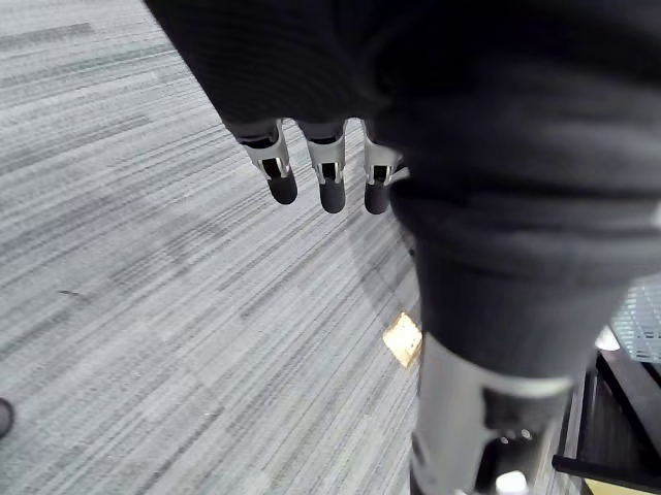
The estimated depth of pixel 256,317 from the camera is 535 millimetres.
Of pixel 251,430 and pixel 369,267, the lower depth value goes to pixel 251,430.
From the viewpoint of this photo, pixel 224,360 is 489 millimetres away.
